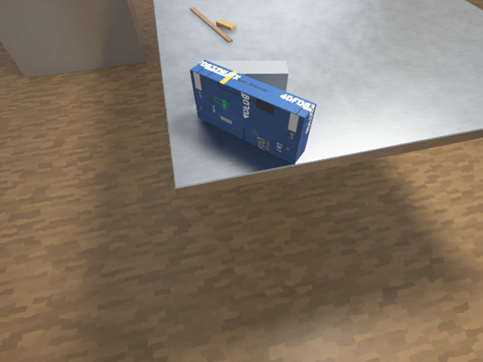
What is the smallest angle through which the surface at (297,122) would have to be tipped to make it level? 90°.
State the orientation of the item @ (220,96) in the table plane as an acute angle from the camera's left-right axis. 35°.
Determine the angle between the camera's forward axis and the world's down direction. 37°.
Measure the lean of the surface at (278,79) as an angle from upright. 0°.
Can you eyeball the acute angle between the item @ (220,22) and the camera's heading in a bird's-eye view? 50°.
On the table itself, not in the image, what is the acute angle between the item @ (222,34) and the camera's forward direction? 31°.
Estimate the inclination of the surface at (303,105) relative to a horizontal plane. 0°.
